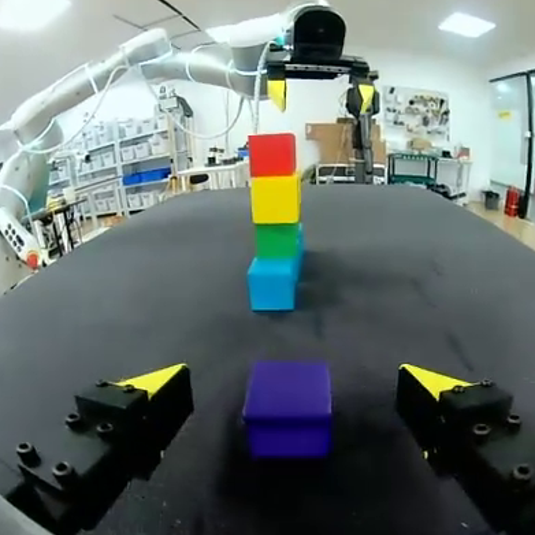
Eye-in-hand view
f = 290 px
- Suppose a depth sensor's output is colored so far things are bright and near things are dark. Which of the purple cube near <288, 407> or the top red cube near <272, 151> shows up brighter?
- the top red cube
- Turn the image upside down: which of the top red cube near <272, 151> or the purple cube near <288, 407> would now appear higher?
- the purple cube
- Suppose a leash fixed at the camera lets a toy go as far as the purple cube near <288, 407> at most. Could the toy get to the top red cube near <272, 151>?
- no
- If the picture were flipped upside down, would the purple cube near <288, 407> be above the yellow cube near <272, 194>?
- yes
